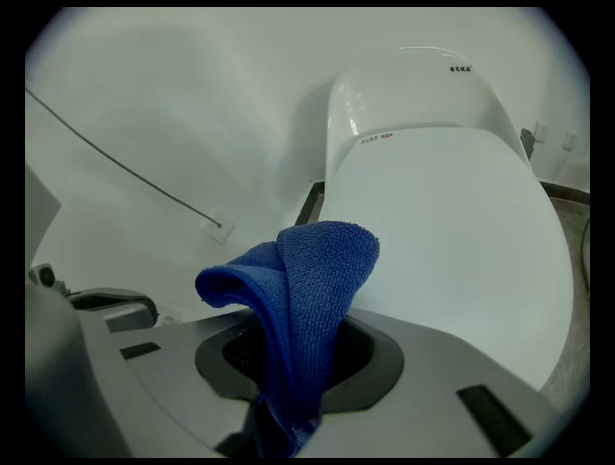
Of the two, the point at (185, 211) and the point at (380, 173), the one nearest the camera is the point at (380, 173).
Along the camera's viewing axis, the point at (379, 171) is 0.214 metres out.
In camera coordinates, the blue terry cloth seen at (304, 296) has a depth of 0.071 metres.
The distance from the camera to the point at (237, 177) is 0.516 metres.
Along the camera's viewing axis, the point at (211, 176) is 0.432 metres out.
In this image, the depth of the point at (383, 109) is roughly 0.249 metres.
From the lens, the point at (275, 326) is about 0.063 metres away.
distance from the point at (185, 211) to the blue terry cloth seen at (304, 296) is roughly 0.487 metres
